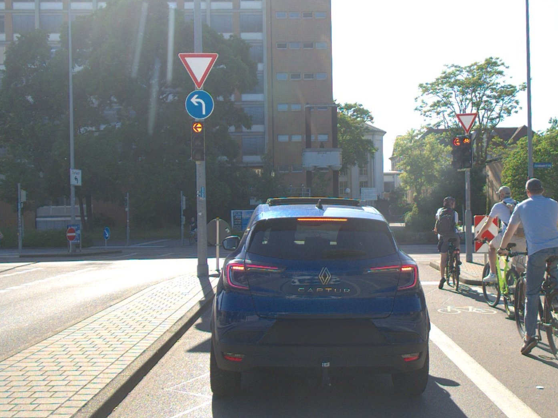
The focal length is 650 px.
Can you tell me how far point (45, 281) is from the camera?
617 inches

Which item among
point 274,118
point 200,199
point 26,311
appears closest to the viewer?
point 26,311

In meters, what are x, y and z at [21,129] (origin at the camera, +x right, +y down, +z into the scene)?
(-19.79, -5.84, 51.17)

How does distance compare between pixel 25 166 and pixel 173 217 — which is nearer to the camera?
pixel 25 166

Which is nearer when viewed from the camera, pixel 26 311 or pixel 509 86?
pixel 26 311

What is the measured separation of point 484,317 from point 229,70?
158 ft

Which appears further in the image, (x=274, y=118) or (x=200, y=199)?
(x=274, y=118)

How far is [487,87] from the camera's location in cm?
6825

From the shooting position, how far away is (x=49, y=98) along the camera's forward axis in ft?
169

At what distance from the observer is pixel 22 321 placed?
368 inches

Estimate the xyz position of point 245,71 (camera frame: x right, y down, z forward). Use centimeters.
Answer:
(-289, -1141, 5635)

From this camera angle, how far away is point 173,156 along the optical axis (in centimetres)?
5318

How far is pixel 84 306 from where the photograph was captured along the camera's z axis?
1053 cm

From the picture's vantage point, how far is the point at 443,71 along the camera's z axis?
6627cm

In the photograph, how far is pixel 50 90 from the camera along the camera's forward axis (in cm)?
5035

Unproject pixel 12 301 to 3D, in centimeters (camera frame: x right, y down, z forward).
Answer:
(-480, 159, 1200)

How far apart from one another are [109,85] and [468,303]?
143ft

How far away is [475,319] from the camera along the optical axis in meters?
8.99

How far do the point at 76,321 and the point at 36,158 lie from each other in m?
47.3

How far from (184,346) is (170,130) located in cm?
4596

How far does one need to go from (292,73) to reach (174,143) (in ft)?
98.4

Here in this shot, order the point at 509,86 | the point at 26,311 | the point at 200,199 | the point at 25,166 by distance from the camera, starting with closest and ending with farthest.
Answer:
the point at 26,311, the point at 25,166, the point at 200,199, the point at 509,86

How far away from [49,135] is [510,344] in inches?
1884
